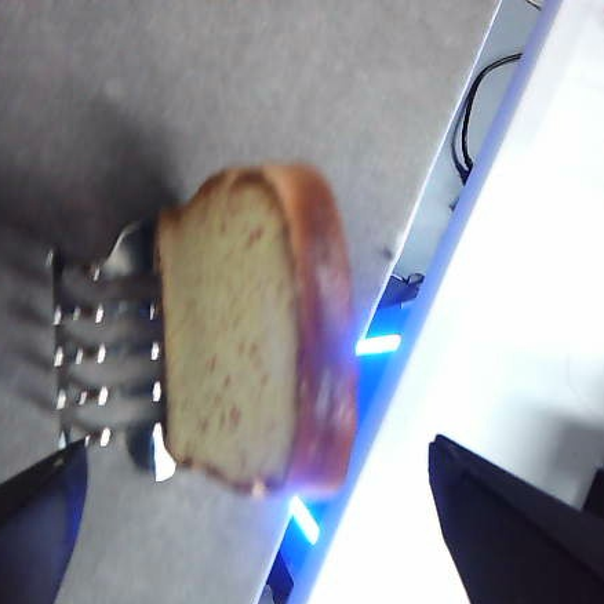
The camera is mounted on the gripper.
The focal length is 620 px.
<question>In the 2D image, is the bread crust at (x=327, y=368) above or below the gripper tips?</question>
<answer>above</answer>
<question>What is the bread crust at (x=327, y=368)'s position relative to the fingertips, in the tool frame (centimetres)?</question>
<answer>right by 1.7, up by 0.4, forward by 4.6</answer>
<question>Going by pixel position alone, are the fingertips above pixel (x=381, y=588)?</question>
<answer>yes</answer>
